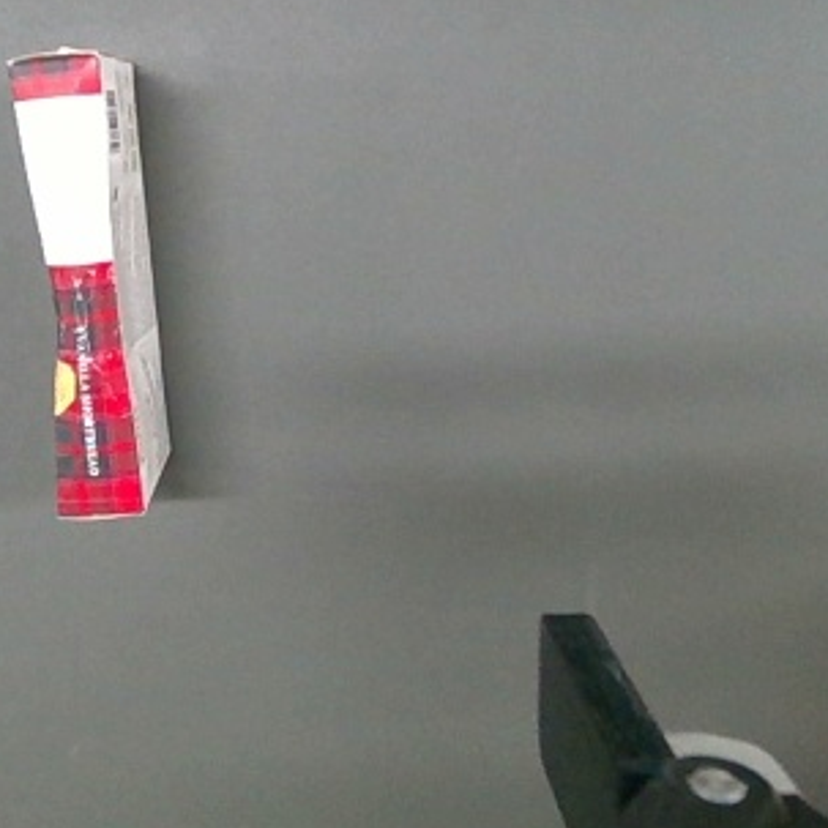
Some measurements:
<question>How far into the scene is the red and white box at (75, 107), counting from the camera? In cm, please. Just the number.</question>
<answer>43.9</answer>
